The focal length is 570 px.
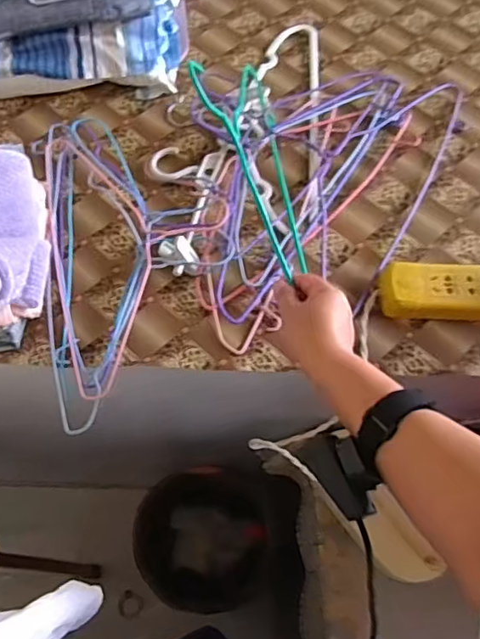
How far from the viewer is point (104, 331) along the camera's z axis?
2.199ft

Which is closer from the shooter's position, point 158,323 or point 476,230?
point 158,323

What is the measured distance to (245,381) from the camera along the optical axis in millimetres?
1080

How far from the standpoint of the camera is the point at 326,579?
2.592ft

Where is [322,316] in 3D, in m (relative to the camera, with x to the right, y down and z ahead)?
(0.070, 0.000, 0.534)

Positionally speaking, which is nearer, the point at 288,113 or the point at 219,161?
the point at 219,161

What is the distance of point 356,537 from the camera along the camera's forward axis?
812 millimetres

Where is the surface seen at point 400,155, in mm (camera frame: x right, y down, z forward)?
(212, -220, 845)

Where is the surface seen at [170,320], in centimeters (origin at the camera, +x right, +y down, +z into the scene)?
(-8.8, 0.4, 68.7)

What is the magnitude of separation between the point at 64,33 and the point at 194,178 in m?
0.278

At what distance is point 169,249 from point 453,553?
458mm

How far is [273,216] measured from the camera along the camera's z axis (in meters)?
0.770

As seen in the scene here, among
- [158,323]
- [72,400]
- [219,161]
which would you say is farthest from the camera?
[219,161]

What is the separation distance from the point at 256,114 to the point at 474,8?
44.5 centimetres

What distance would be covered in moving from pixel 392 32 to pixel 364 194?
326 millimetres

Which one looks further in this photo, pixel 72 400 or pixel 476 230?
pixel 476 230

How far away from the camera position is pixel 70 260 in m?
0.703

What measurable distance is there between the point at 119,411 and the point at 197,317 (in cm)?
56.1

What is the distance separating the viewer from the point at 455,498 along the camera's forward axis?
0.383 m

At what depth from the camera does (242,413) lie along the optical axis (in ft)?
3.565

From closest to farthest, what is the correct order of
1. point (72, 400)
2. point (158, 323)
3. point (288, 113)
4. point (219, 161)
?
point (72, 400) < point (158, 323) < point (219, 161) < point (288, 113)

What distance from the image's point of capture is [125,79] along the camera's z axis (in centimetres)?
84.0

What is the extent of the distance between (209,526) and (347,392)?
873mm
